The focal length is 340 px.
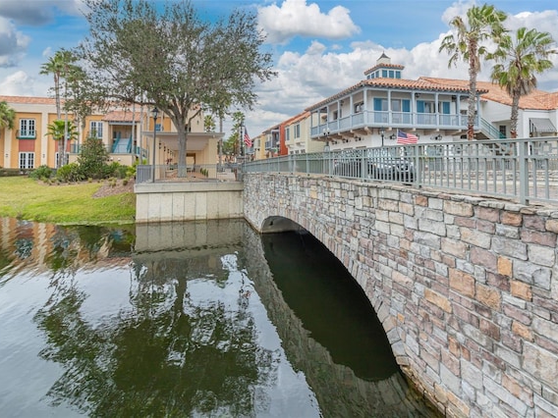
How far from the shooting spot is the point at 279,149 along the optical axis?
49163 millimetres

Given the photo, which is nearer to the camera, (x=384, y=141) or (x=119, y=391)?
(x=119, y=391)

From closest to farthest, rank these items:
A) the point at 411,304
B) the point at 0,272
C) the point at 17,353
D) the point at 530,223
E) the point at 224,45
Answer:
the point at 530,223, the point at 411,304, the point at 17,353, the point at 0,272, the point at 224,45

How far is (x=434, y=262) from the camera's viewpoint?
4.96 metres

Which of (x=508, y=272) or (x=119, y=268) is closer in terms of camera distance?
(x=508, y=272)

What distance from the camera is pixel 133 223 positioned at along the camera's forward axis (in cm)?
2085

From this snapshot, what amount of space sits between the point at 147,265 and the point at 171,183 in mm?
8928

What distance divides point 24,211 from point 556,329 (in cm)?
2757

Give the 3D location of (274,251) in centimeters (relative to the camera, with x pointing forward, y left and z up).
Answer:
(1494, 20, -189)

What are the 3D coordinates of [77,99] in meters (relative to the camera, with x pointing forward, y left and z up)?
(22.62, 13.61, 7.38)

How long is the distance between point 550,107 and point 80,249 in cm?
3207

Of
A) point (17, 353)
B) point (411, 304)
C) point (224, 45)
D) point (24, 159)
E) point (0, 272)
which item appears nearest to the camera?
point (411, 304)

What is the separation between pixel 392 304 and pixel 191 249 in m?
11.0

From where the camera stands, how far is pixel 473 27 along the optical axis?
1918 centimetres

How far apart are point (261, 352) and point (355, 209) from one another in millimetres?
3579

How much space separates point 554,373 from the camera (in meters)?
3.28

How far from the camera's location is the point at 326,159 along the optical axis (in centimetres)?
940

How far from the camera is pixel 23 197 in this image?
84.7ft

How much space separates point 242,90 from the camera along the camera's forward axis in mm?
24168

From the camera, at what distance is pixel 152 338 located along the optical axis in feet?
24.5

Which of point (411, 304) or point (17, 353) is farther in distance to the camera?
point (17, 353)

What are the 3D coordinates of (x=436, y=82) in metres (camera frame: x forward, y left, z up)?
(28.67, -13.26, 10.61)

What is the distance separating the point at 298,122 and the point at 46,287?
32538mm
